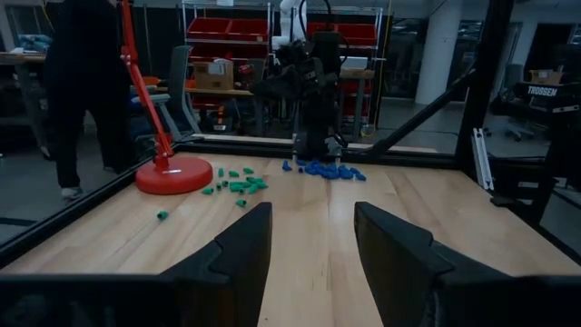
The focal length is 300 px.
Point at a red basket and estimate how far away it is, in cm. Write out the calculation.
Location: (206, 27)
Edge pixels: (189, 27), (230, 29)
Apparent span = √((230 − 189)² + (29 − 27)²) = 41 px
Physical span ≈ 60.5 cm
Depth = focal length × physical span ÷ apparent span = 300 × 60.5 ÷ 41 = 442.7 cm
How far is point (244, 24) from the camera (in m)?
4.116
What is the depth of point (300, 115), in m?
0.730
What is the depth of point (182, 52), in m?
2.244
